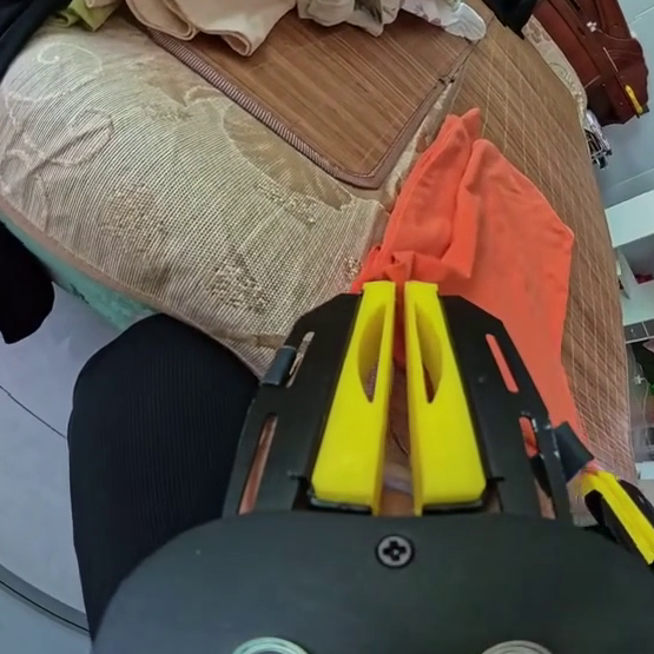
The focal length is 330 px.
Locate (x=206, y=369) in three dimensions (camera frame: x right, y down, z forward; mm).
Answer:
(-82, 29, 222)

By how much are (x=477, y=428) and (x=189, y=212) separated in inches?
7.66

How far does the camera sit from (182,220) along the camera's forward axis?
191 mm

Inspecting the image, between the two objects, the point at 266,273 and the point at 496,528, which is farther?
the point at 266,273

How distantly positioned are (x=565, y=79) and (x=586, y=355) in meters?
2.095

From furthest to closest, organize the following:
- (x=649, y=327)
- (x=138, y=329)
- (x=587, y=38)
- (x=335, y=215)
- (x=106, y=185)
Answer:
(x=649, y=327), (x=587, y=38), (x=335, y=215), (x=138, y=329), (x=106, y=185)

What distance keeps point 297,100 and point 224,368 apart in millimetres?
274

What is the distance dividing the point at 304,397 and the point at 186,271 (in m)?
0.151

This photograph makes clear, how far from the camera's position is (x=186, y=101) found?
0.720 feet

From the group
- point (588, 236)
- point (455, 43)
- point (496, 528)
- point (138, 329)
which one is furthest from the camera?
point (588, 236)

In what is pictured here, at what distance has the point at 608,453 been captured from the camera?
52.5cm

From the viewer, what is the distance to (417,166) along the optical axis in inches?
14.33

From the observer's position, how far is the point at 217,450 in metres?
0.202

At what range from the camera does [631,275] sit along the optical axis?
227.3cm

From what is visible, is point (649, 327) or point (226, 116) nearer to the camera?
point (226, 116)

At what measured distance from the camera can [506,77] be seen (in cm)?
73.5

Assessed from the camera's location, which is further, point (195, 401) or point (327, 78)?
point (327, 78)

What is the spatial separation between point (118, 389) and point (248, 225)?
132 millimetres

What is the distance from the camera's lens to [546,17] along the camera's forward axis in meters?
1.188

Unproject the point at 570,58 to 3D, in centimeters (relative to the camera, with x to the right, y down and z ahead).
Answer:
(154.7, -178.7, 133.1)

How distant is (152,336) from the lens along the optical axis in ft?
0.704

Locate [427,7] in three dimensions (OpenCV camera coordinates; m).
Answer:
(0.166, -0.630, 0.445)
